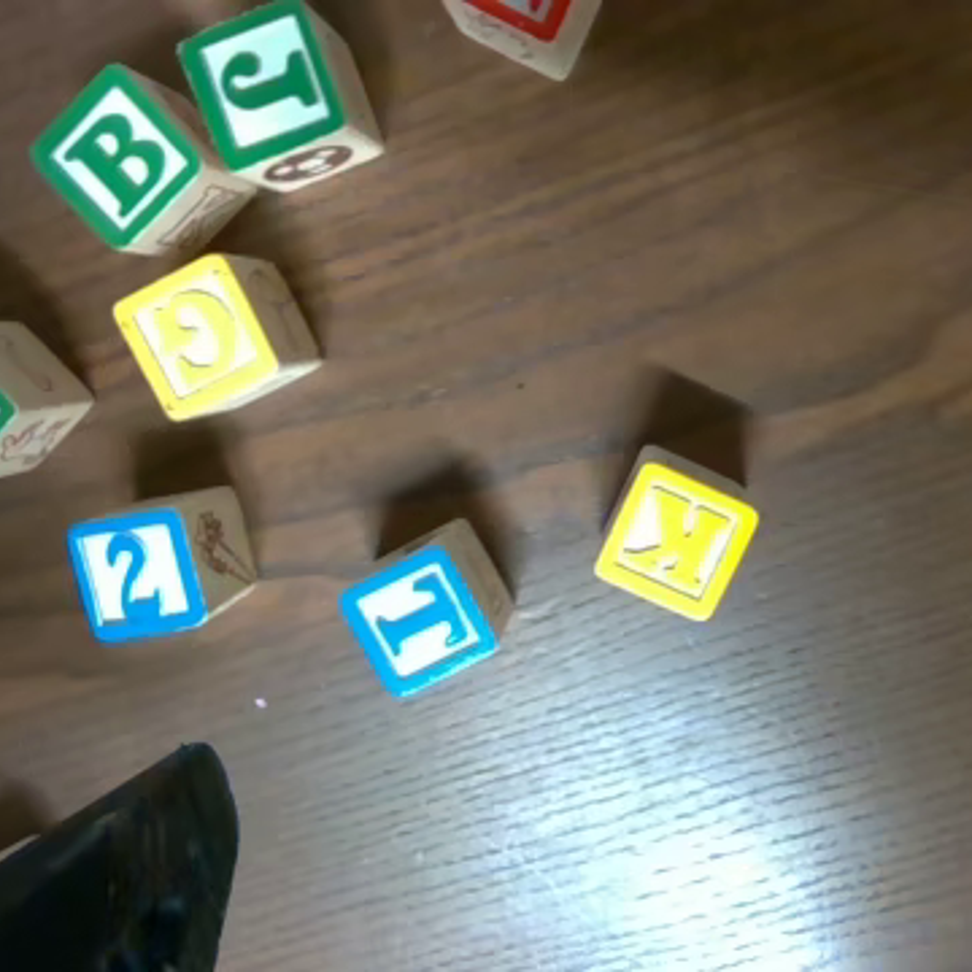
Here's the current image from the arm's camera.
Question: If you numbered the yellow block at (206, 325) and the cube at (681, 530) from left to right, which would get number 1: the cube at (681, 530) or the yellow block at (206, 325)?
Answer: the yellow block

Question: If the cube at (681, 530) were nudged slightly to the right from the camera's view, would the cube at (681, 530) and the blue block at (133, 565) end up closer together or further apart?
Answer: further apart

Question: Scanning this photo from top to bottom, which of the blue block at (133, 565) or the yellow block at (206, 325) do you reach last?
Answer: the blue block

